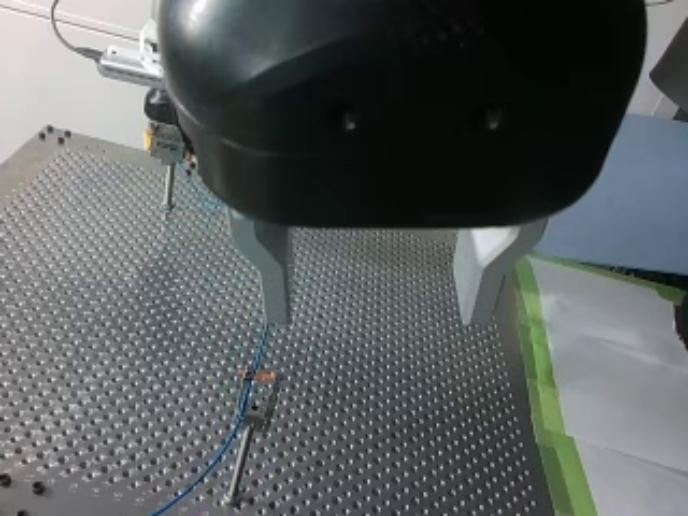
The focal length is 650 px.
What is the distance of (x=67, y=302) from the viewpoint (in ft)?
2.52

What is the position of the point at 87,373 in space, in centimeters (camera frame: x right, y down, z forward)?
(-27.3, 12.3, 68.7)

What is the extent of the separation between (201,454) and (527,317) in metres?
0.55

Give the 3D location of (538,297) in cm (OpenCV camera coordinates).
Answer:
(30.8, 6.3, 104.2)

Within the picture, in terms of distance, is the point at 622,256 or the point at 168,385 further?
the point at 622,256

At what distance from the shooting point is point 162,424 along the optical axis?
2.154 ft

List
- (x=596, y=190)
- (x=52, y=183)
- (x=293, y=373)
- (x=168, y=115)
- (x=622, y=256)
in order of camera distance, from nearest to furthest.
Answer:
(x=293, y=373), (x=168, y=115), (x=52, y=183), (x=622, y=256), (x=596, y=190)

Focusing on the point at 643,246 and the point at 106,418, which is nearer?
the point at 106,418

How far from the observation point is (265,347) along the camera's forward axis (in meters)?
0.79

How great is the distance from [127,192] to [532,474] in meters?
0.70

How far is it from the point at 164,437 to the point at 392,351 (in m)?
0.32

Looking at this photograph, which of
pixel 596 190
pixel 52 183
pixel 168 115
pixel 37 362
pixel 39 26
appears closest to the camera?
pixel 37 362

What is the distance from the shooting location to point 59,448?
605 mm

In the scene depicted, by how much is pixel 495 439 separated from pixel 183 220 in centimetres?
54.0

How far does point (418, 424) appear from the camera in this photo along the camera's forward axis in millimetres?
746

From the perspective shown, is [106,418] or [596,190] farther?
[596,190]

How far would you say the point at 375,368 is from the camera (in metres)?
0.81

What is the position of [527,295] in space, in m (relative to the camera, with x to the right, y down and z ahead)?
(0.290, 0.060, 1.038)

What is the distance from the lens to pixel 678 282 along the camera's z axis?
1.21 meters

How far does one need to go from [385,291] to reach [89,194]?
1.518 ft

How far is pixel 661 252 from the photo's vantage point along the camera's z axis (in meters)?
1.22

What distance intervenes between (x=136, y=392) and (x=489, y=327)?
49.8 cm

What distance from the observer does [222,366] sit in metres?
0.74
